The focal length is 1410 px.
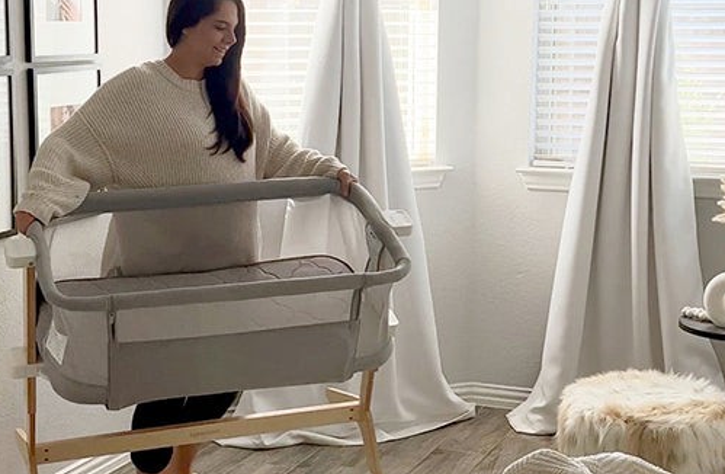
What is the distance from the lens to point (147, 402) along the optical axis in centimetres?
311

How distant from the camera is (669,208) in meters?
4.24

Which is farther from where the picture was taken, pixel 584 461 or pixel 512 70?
pixel 512 70

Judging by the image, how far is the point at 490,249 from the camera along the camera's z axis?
470 centimetres

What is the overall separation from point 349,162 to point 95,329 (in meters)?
1.47

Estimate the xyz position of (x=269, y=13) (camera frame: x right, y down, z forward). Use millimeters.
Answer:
(-294, -705, 4462)

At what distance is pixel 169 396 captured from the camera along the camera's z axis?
3.07 m

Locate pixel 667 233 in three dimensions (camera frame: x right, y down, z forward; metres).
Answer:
(0.91, -0.01, 4.24)

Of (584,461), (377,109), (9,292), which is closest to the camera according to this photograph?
(584,461)

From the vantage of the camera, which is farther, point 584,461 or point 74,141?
point 74,141

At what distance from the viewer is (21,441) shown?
3210mm

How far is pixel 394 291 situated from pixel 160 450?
3.75 ft

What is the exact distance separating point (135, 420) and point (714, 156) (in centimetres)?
206

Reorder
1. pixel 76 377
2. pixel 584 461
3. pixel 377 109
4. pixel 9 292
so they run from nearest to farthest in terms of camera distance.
pixel 584 461 → pixel 76 377 → pixel 9 292 → pixel 377 109

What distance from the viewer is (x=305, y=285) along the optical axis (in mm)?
3074

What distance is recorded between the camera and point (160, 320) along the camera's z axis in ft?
9.76

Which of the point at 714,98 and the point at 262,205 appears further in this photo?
the point at 714,98

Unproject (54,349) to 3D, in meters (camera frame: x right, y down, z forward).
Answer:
(-0.67, 0.24, 3.05)

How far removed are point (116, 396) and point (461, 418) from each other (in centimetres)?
178

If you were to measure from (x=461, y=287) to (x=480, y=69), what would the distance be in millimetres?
727

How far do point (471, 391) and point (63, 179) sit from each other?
2053mm

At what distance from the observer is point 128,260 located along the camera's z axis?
3218mm

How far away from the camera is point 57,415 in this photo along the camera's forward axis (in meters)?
3.79
